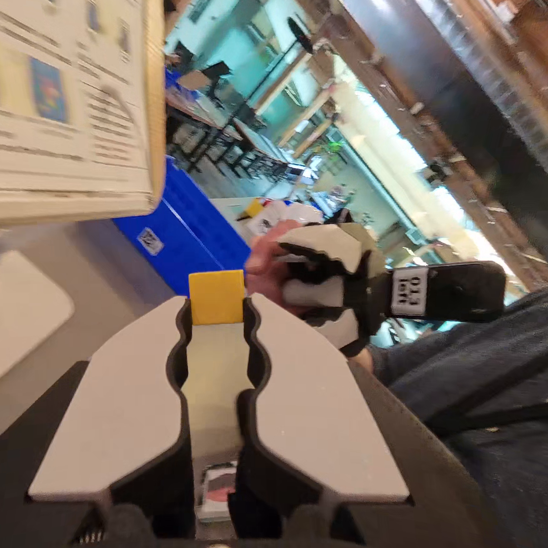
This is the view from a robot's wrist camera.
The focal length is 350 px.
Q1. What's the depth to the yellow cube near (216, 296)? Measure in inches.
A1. Looks like 5.1in.

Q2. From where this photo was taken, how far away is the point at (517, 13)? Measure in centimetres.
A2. It's roughly 369.0cm from the lens.

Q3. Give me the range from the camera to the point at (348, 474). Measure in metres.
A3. Roughly 0.063m from the viewpoint.

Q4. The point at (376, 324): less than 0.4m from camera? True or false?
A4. True

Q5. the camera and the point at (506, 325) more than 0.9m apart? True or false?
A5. False

